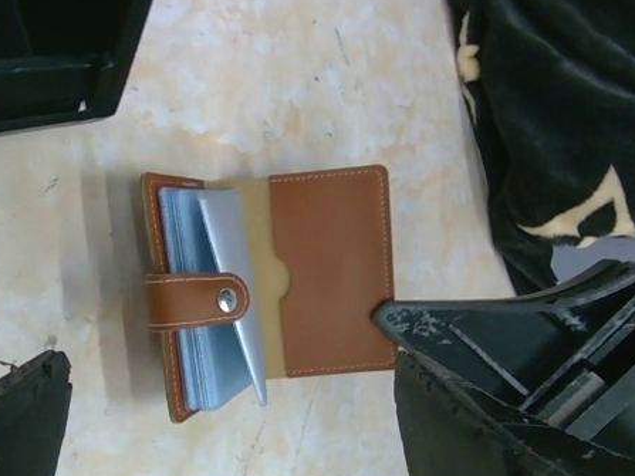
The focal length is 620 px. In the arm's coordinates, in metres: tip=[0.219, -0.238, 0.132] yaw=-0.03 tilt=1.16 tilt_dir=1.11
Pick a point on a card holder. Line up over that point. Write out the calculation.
Card holder: pixel (318, 212)
Where the gripper would land: (12, 363)
Offset right in the picture ≈ 0.132 m
Offset up in the picture ≈ 0.074 m
Picture right, in the arm's axes = (cos(yaw), sin(yaw)) = (cos(-0.03), sin(-0.03)) = (1.000, -0.030)
Picture up, in the arm's axes = (-sin(yaw), cos(yaw)) = (0.030, 1.000)
Move = offset right × picture right + offset up × picture up = 0.132 × (1.000, -0.030) + 0.074 × (0.030, 1.000) = (0.134, 0.070) m
Goal = tip + move = (0.219, -0.238) + (0.134, 0.070) = (0.353, -0.168) m
Distance to move = √(0.134² + 0.070²) = 0.151 m
Lined up to begin with (within 0.02 m)? 0.151 ≥ 0.02, so no
